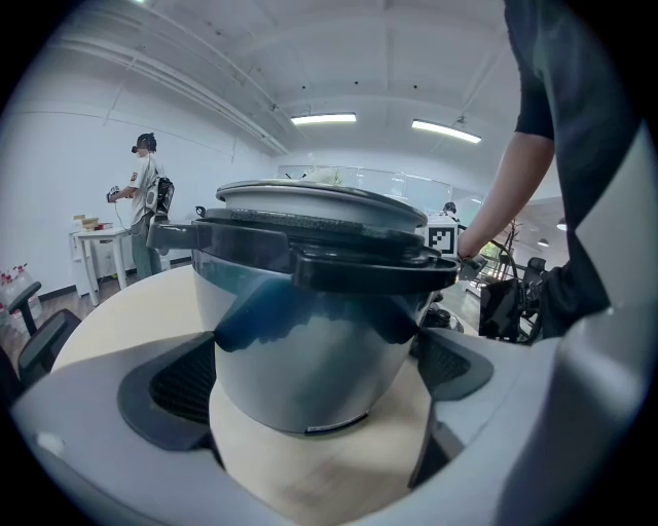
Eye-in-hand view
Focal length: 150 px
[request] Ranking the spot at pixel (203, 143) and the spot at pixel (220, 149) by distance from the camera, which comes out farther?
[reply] spot at pixel (220, 149)
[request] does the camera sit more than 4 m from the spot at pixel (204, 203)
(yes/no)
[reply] No.
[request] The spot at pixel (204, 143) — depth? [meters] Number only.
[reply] 2.00
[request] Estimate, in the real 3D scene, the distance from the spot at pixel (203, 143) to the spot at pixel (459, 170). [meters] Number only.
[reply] 5.55
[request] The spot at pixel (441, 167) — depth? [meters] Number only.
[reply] 2.87
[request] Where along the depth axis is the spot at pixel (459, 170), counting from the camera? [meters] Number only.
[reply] 2.74
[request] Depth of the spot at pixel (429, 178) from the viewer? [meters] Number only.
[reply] 3.04
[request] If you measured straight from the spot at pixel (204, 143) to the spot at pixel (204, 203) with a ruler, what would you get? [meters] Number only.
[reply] 1.17
